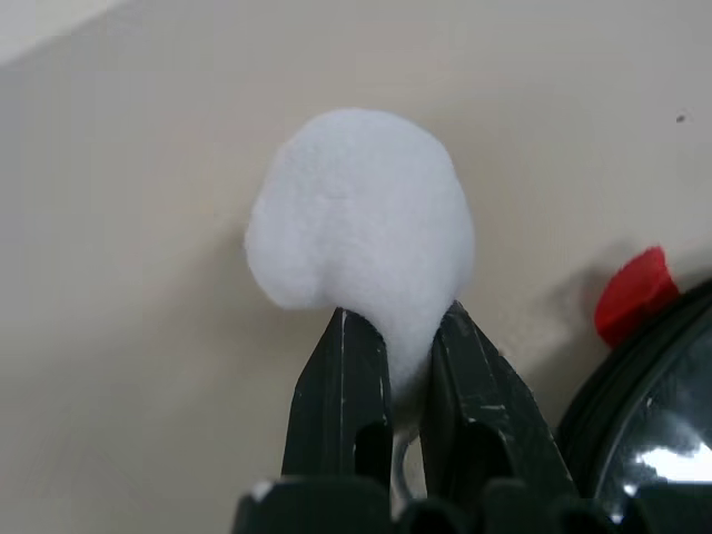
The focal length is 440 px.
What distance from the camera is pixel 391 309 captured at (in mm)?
71

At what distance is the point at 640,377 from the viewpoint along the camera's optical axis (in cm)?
10.6

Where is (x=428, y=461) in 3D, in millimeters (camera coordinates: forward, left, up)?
(72, -12, -32)

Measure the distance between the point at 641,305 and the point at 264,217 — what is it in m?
0.102

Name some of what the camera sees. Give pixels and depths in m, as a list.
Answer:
- fluffy white pom-pom (363,210): 0.075 m

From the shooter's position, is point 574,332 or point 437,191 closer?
point 437,191

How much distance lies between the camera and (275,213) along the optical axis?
3.34 inches

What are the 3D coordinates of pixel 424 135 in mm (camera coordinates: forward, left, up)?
(87, -13, 27)

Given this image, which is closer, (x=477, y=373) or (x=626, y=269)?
(x=477, y=373)

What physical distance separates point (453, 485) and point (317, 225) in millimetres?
48

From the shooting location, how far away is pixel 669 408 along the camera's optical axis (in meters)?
0.103

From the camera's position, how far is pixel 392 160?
0.079 m

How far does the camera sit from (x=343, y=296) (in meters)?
0.075

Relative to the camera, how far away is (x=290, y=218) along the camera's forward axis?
0.083 m

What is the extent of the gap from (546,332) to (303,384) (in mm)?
85

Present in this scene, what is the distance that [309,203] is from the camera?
0.080 metres

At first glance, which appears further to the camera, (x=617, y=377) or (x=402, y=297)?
(x=617, y=377)

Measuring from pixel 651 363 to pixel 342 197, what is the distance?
88mm
